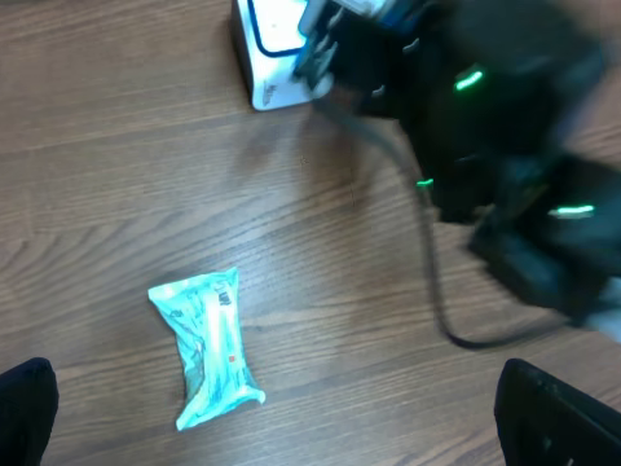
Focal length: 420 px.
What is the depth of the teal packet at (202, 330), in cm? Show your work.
Real size: about 12.2 cm
Endpoints: (191, 278), (221, 414)
Size in the image = sqrt((221 - 191)^2 + (414 - 278)^2) = 139 px
Depth = focal length * real size / size in the image = 420 * 12.2 / 139 = 36.9 cm
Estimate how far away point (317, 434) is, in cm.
39.9
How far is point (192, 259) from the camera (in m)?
0.41
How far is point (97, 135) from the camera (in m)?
0.42
